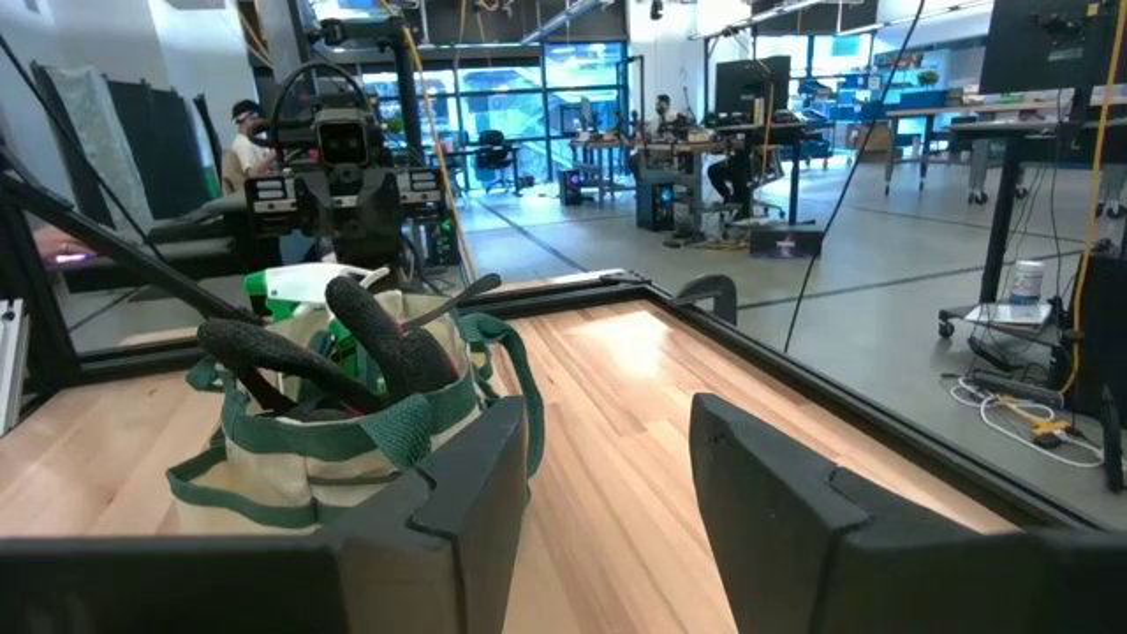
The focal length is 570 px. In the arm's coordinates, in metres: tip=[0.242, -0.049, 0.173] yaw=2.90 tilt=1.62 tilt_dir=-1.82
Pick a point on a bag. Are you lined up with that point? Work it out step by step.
Bag: pixel (284, 472)
Going straight down, the gripper lands: below the image
Gap right in the image ≈ -0.123 m
Gap up in the image ≈ 0.098 m
Image right, in the arm's axes = (cos(yaw), sin(yaw)) = (cos(2.90), sin(2.90)) = (-0.971, 0.239)
Image up, in the arm's axes = (-sin(yaw), cos(yaw)) = (-0.239, -0.971)
Move = gap right * image right + gap up * image up = -0.123 * (-0.971, 0.239) + 0.098 * (-0.239, -0.971) = (0.096, -0.125) m
Target = tip + move = (0.242, -0.049) + (0.096, -0.125) = (0.338, -0.174) m
Distance to move = sqrt(0.096^2 + (-0.125)^2) = 0.158 m
Lined up (within 0.02 m)? 0.158 >= 0.02, so no
